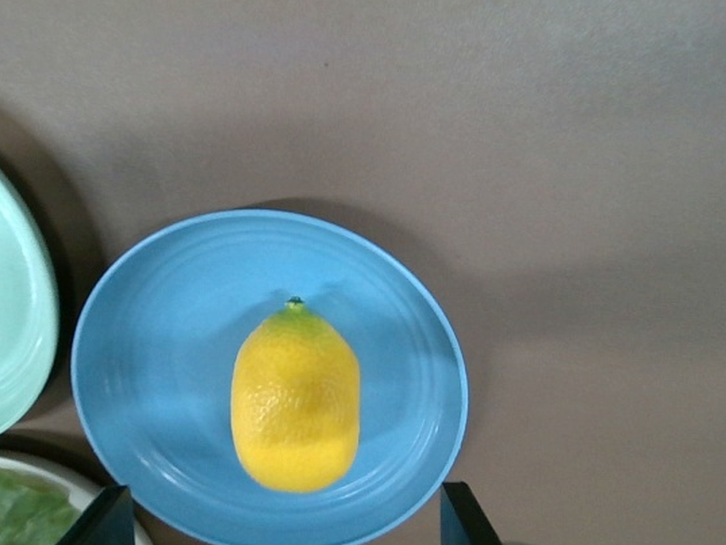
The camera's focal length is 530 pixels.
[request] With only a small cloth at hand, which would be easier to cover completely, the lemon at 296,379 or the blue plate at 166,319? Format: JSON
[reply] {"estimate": "the lemon"}
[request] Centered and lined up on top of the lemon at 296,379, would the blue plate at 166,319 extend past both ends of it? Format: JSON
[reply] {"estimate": "yes"}
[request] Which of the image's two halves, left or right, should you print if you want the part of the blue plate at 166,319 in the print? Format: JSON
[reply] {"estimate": "left"}
